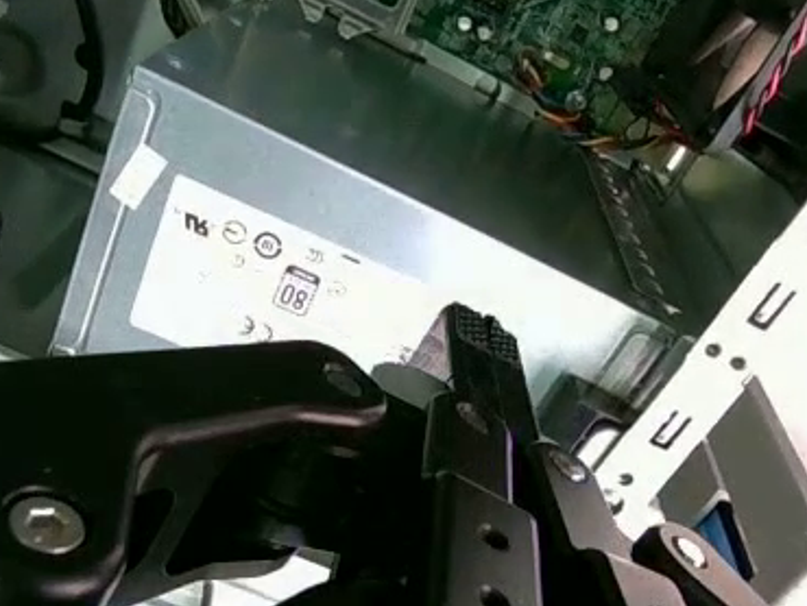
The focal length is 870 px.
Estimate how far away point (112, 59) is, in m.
0.33
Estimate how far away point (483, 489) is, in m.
0.11
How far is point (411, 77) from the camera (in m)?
0.29
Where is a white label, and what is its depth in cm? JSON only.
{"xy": [147, 162], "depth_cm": 19.4}
